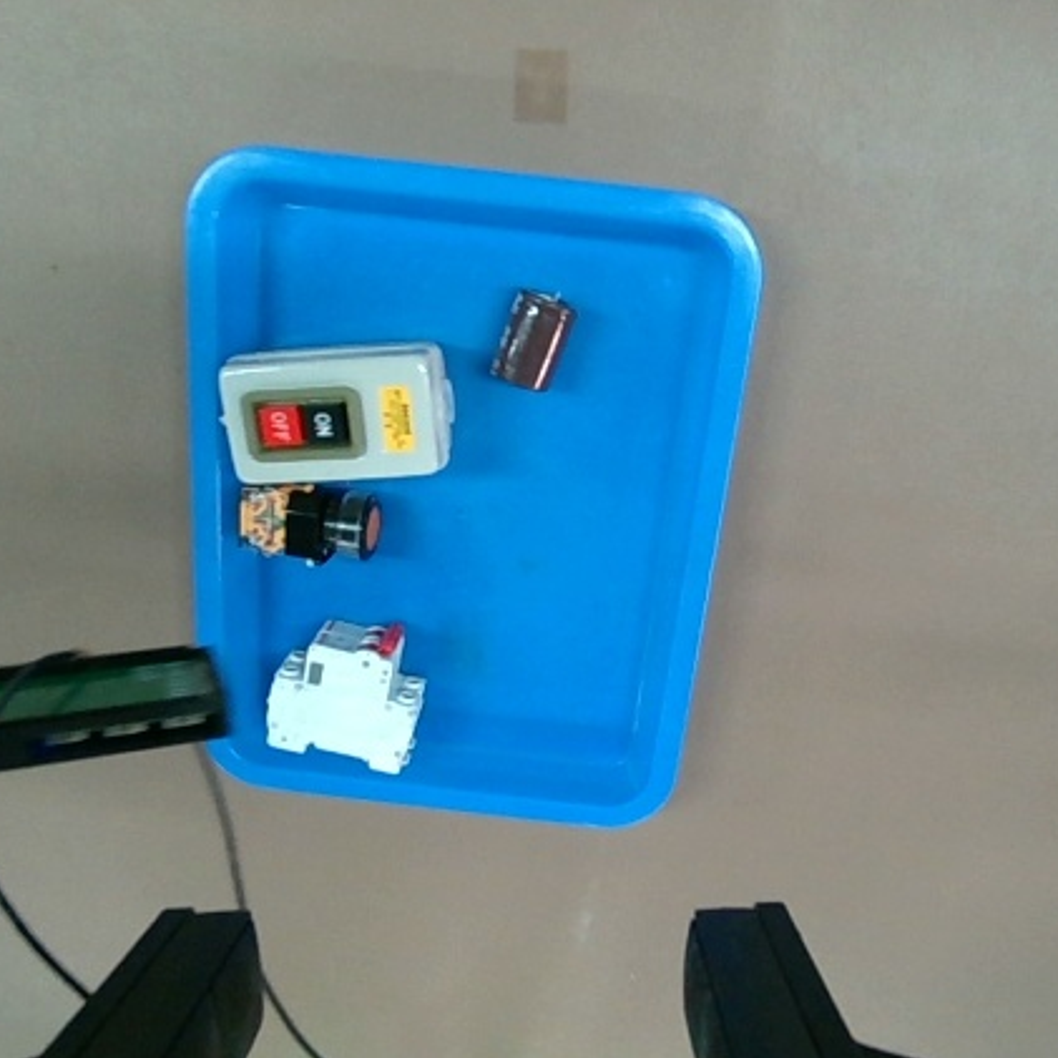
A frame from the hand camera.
The real-world width of the blue tray seen at (541, 569) is close to 26 centimeters.
In camera coordinates, the blue tray seen at (541, 569) has a depth of 52 centimeters.
